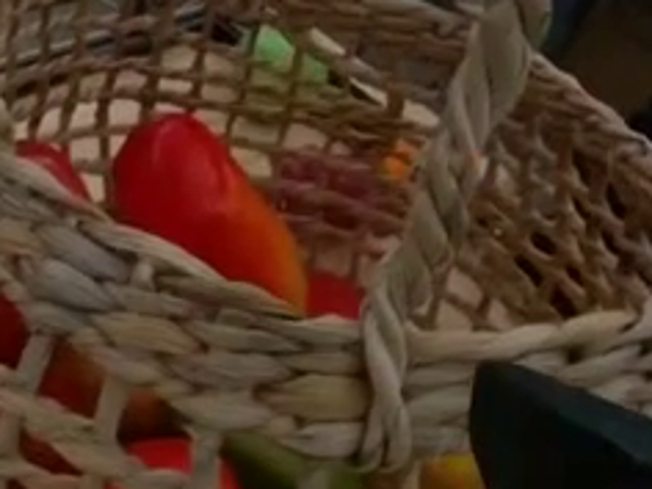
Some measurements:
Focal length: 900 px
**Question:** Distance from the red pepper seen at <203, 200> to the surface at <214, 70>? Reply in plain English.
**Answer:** Best guess: 114 mm.

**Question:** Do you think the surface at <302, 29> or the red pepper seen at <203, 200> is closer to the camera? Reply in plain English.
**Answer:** the red pepper seen at <203, 200>

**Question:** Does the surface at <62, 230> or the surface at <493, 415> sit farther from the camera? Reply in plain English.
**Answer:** Probably the surface at <62, 230>.

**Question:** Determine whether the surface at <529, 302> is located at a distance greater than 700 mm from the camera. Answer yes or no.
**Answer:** No

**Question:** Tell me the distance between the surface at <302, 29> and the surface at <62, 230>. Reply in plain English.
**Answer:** Best guess: 260 mm.

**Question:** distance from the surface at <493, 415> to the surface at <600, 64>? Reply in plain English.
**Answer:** That's roughly 2723 mm.

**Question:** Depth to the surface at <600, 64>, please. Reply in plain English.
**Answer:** Approximately 2686 mm.

